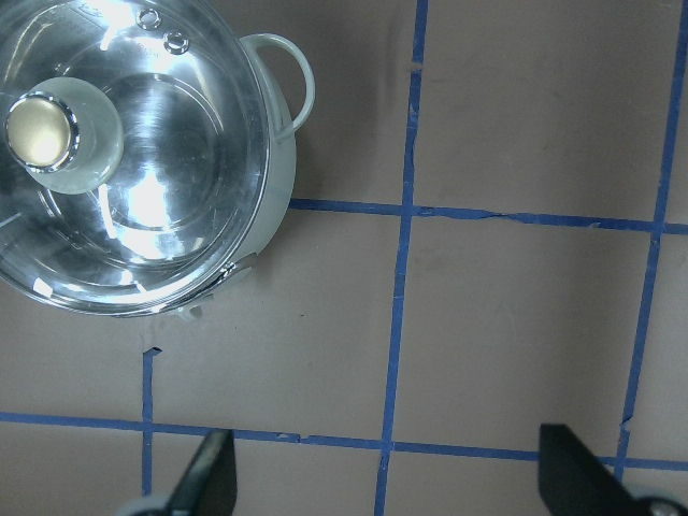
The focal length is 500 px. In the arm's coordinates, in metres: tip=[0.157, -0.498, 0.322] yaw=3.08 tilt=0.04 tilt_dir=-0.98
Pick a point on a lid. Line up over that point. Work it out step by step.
Lid: pixel (134, 158)
Where the gripper would land: (368, 292)
Error right in the picture ≈ -0.183 m
Error up in the picture ≈ 0.121 m
Picture right, in the arm's axes = (cos(yaw), sin(yaw)) = (cos(3.08), sin(3.08)) = (-0.998, 0.062)
Picture up, in the arm's axes = (-sin(yaw), cos(yaw)) = (-0.062, -0.998)
Move = error right * picture right + error up * picture up = -0.183 * (-0.998, 0.062) + 0.121 * (-0.062, -0.998) = (0.175, -0.132) m
New position = tip + move = (0.157, -0.498) + (0.175, -0.132) = (0.332, -0.630) m
Distance to move = sqrt(0.175^2 + (-0.132)^2) = 0.219 m
Lined up before the move (within 0.02 m)? 0.219 >= 0.02, so no
